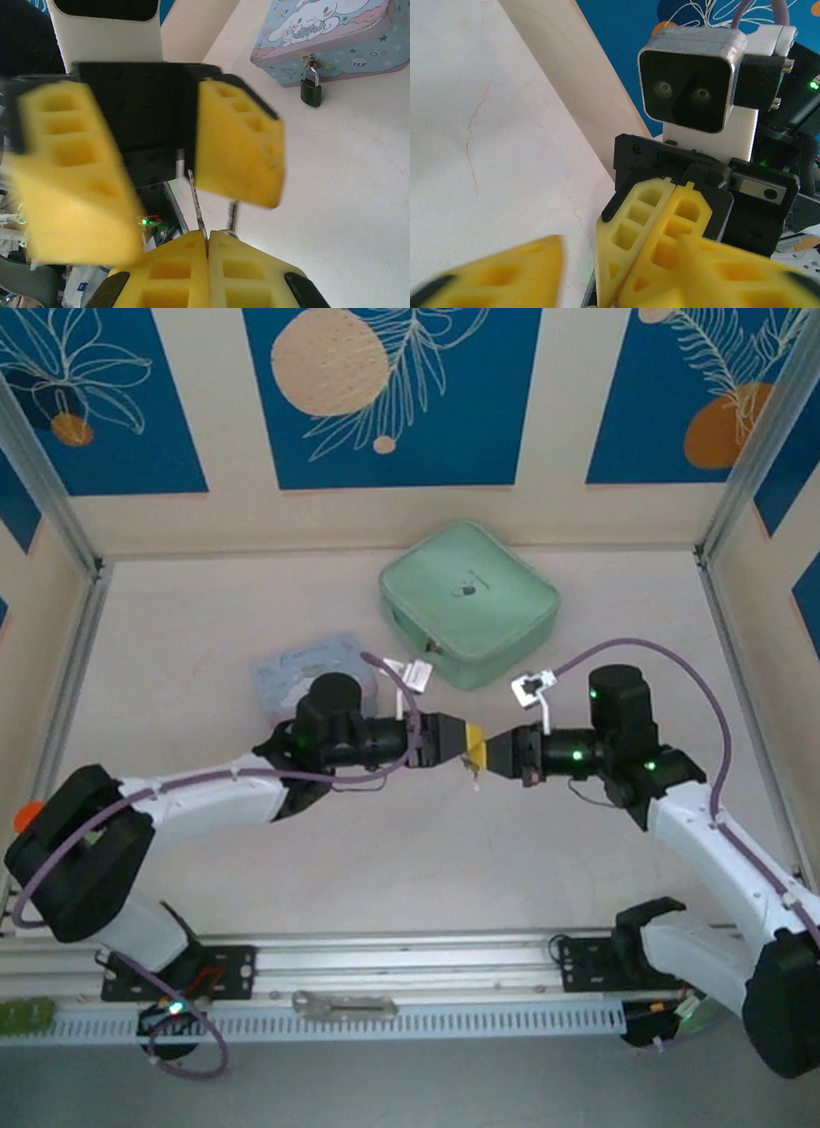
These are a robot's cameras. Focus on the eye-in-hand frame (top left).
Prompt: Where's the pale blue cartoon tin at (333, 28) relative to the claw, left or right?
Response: right

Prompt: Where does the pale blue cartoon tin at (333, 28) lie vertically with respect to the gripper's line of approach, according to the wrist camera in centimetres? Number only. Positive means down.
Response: -7.2

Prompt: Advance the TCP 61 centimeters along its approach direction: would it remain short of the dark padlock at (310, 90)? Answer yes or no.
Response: no

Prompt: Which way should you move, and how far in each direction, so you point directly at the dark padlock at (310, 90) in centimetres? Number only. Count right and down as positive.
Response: [13.2, -0.1]

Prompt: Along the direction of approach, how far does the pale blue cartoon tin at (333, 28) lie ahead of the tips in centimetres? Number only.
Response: 22.2

